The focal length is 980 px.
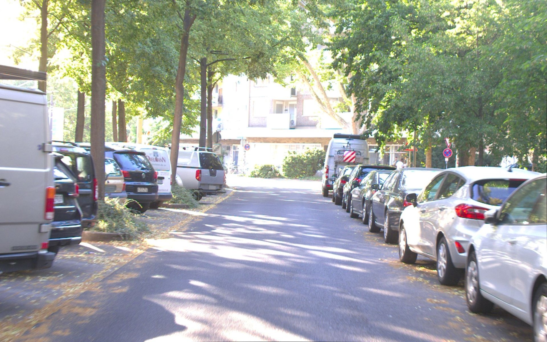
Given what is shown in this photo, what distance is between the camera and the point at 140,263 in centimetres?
1361

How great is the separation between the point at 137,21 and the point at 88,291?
70.1 feet

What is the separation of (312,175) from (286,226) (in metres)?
53.7

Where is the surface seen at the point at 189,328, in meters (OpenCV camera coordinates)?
(-0.73, 1.41, 8.58)

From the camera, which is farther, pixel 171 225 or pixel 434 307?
pixel 171 225

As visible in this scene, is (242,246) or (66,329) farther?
(242,246)

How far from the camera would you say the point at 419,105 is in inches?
1126

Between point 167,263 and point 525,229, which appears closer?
point 525,229

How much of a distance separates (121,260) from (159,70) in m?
23.4

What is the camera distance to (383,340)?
8.16 metres

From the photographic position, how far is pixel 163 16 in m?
32.5

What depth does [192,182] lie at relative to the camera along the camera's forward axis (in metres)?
32.6

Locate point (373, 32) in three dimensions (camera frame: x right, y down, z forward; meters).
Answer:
(3.88, -5.14, 37.37)

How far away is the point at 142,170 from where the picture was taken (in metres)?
23.8

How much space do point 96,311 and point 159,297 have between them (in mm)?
1152

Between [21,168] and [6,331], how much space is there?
5.35ft

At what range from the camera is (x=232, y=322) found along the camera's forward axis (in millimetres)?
8863

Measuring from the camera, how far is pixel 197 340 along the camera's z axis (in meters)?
7.99

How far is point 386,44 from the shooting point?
3590 centimetres

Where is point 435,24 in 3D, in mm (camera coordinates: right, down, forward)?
(6043, -5225, 35931)

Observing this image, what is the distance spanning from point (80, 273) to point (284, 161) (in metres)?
67.2

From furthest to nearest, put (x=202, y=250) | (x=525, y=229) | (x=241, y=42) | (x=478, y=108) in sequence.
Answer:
(x=241, y=42)
(x=478, y=108)
(x=202, y=250)
(x=525, y=229)

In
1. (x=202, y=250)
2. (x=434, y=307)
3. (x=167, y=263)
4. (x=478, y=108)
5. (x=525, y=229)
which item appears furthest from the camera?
(x=478, y=108)
